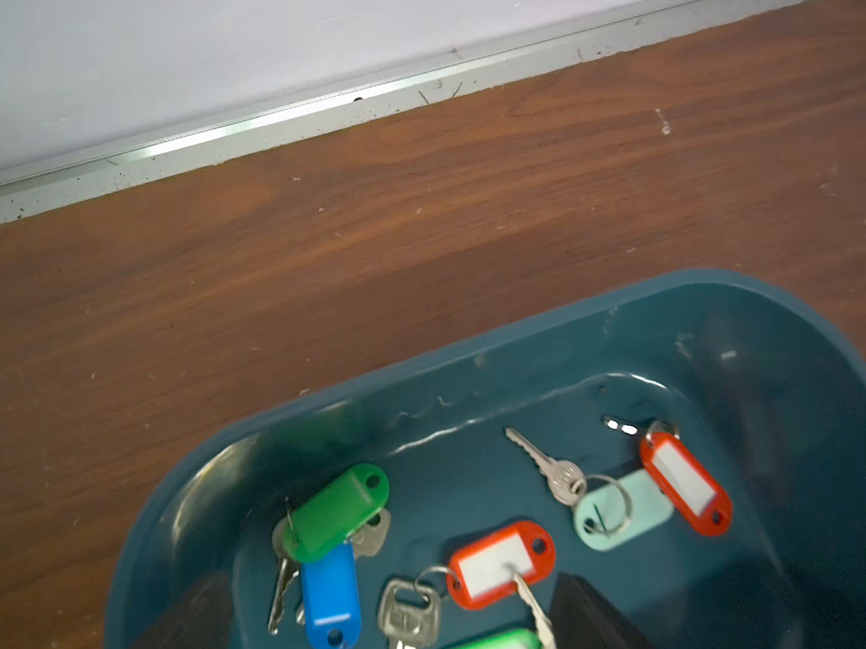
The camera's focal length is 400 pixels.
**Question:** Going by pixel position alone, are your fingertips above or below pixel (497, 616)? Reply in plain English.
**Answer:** In the shot, the fingertips are above pixel (497, 616).

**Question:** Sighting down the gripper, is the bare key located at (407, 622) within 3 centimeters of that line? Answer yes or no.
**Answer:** no

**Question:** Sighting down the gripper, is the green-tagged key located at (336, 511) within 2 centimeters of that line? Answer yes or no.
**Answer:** no

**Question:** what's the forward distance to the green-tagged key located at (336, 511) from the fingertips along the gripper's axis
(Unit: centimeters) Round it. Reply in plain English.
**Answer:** Only counting the approach direction, the green-tagged key located at (336, 511) is forward of the fingertip plane by 6 centimeters.

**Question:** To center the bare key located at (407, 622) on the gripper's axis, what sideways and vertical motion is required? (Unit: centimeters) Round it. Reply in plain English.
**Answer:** The in-plane displacement from the gripper axis to the bare key located at (407, 622) amounts to 1 centimeter right and 7 centimeters down.

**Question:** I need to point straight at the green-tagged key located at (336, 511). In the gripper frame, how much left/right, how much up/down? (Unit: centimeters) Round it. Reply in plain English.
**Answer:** The sideways and vertical offset from the gripper's axis to the green-tagged key located at (336, 511) is 2 centimeters left and 4 centimeters down.

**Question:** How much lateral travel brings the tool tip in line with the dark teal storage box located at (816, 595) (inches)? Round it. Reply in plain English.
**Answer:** Compared with the fingertips, the dark teal storage box located at (816, 595) sits off to the side by 7 inches right.

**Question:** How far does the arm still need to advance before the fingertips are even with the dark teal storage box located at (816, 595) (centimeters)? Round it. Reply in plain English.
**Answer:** Ignoring sideways offset, the dark teal storage box located at (816, 595) is ahead of the fingertips along the tool axis by 4 centimeters.

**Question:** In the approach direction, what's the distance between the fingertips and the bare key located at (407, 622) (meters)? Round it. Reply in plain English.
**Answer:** The forward offset of the bare key located at (407, 622) from the gripper's fingertips along the gripper's axis is 0.04 meters.

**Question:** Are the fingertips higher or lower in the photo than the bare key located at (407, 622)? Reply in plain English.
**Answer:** In the photo, the fingertips appear higher than the bare key located at (407, 622).

